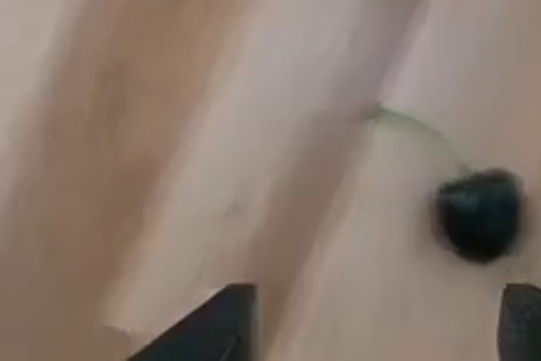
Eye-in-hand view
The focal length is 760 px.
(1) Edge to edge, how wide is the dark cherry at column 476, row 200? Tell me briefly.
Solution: Somewhere near 24 mm.
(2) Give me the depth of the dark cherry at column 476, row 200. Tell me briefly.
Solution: Roughly 201 mm from the viewpoint.
